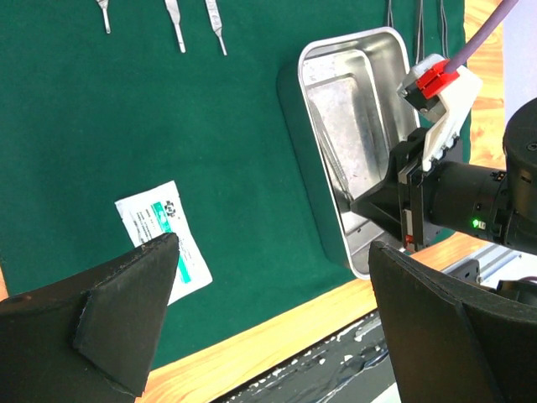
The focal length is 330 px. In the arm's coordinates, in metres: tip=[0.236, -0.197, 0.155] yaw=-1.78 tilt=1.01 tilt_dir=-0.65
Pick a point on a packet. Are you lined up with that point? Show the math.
Packet: pixel (186, 238)
Going straight down, the gripper lands at: (175, 225)
Error right in the picture: about 0.010 m
Error up in the picture: about -0.011 m
Picture right, in the arm's axes = (cos(yaw), sin(yaw)) = (cos(-1.78), sin(-1.78)) = (-0.208, -0.978)
Picture up, in the arm's axes = (-sin(yaw), cos(yaw)) = (0.978, -0.208)
Move = error right * picture right + error up * picture up = 0.010 * (-0.208, -0.978) + (-0.011) * (0.978, -0.208) = (-0.013, -0.007) m
Goal = tip + move = (0.236, -0.197) + (-0.013, -0.007) = (0.223, -0.204) m
Distance to move = sqrt((-0.013)^2 + (-0.007)^2) = 0.015 m
Lined up (within 0.02 m)? 0.015 < 0.02, so yes
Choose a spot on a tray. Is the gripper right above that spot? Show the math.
Tray: pixel (290, 92)
Going straight down, the gripper lands at: (175, 225)
Error right in the picture: about 0.094 m
Error up in the picture: about 0.121 m
Picture right, in the arm's axes = (cos(yaw), sin(yaw)) = (cos(-1.78), sin(-1.78)) = (-0.208, -0.978)
Picture up, in the arm's axes = (-sin(yaw), cos(yaw)) = (0.978, -0.208)
Move = error right * picture right + error up * picture up = 0.094 * (-0.208, -0.978) + 0.121 * (0.978, -0.208) = (0.099, -0.117) m
Goal = tip + move = (0.236, -0.197) + (0.099, -0.117) = (0.335, -0.314) m
Distance to move = sqrt(0.099^2 + (-0.117)^2) = 0.153 m
Lined up (within 0.02 m)? 0.153 >= 0.02, so no
